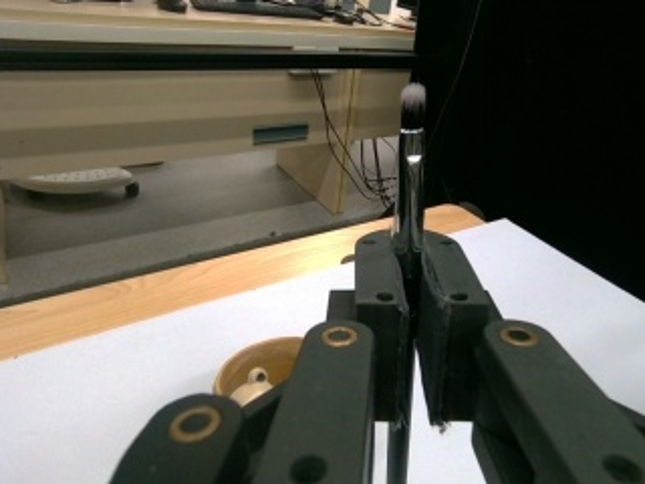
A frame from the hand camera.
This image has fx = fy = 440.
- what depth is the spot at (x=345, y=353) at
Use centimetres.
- approx. 6.7 cm
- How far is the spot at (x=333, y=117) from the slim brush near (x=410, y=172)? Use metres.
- approx. 1.605 m
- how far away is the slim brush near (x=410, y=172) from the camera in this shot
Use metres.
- approx. 0.090 m
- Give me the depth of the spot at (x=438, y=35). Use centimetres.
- approx. 134.3 cm
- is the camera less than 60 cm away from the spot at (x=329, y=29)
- no
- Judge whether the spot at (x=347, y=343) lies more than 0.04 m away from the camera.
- yes
